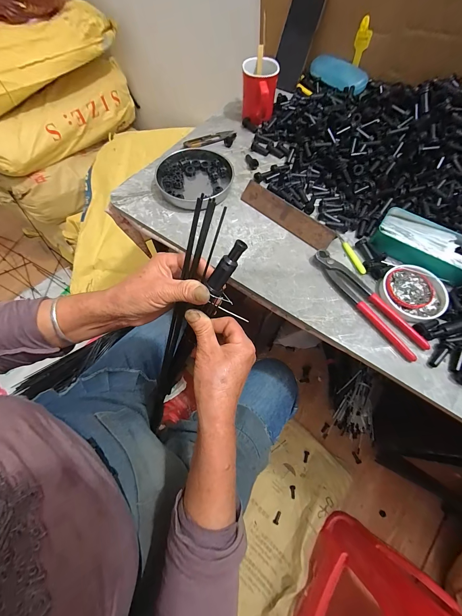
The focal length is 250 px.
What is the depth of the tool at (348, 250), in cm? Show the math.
Edge pixels: (336, 231), (364, 274)
True span parallel to the image plane ~ 8.4 cm
Apparent span = sqrt((364 - 336)**2 + (274 - 231)**2) = 51 px
Depth = focal length * true span / apparent span = 250 * 8.4 / 51 = 41.2 cm
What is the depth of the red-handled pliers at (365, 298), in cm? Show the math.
Edge pixels: (314, 255), (416, 357)
True span parallel to the image plane ~ 21.1 cm
Apparent span = sqrt((416 - 314)**2 + (357 - 255)**2) = 144 px
Depth = focal length * true span / apparent span = 250 * 21.1 / 144 = 36.6 cm
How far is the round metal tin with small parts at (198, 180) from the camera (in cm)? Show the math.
Edge pixels: (154, 177), (233, 177)
True span parallel to the image plane ~ 14.6 cm
Apparent span = 233 - 154 = 79 px
Depth = focal length * true span / apparent span = 250 * 14.6 / 79 = 46.2 cm
